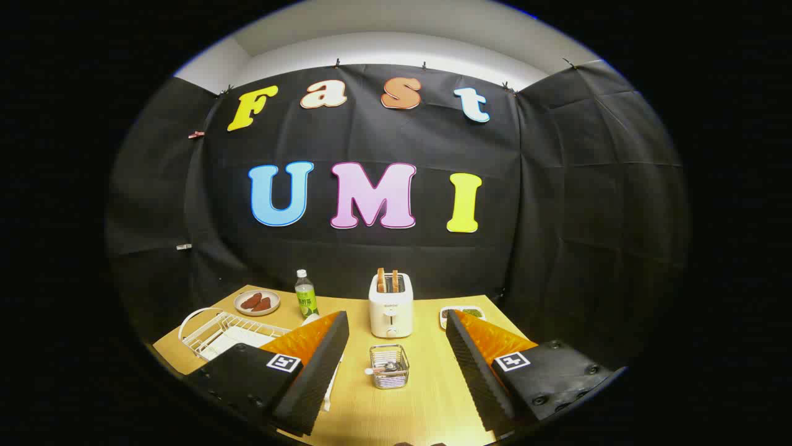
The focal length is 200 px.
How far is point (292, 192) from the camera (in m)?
0.73
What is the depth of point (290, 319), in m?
0.53
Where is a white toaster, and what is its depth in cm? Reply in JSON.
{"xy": [388, 305], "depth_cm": 48.4}
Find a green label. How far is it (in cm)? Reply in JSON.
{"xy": [306, 298], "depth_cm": 52.1}
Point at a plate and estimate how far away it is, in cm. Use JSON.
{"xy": [245, 295], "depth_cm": 57.8}
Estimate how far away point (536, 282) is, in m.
0.82
